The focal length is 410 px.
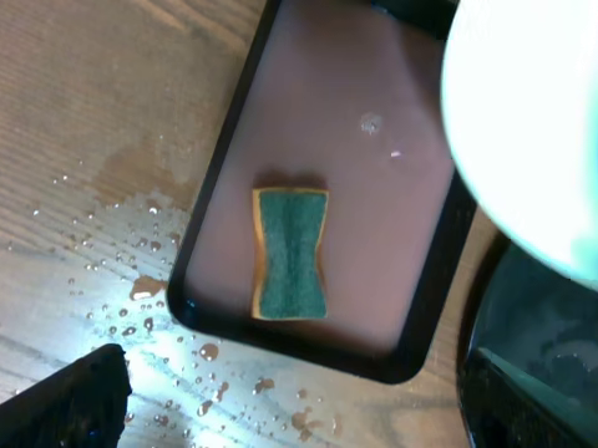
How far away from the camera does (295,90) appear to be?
300 mm

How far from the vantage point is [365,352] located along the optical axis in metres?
0.320

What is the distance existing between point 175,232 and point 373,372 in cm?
18.7

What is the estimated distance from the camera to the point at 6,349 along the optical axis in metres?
0.272

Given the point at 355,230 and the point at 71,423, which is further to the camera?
the point at 355,230

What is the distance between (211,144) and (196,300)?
0.372ft

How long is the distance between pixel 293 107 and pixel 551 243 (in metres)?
0.189

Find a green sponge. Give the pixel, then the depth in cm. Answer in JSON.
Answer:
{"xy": [290, 253], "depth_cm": 28.0}

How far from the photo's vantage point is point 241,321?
0.300 metres

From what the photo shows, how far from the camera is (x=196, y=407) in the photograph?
30.0 cm

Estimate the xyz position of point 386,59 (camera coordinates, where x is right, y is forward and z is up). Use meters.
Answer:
(0.068, 0.312, 0.127)

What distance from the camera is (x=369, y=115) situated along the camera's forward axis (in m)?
0.312

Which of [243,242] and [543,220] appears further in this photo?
[243,242]

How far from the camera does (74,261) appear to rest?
278 millimetres

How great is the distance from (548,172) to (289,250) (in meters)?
0.159

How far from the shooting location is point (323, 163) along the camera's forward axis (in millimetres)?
306

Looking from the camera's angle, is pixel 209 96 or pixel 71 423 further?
pixel 209 96

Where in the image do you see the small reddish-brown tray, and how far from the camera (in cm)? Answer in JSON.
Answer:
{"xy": [317, 137], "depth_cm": 30.5}

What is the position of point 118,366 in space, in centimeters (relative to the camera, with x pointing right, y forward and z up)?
(-4.1, 9.2, -3.3)
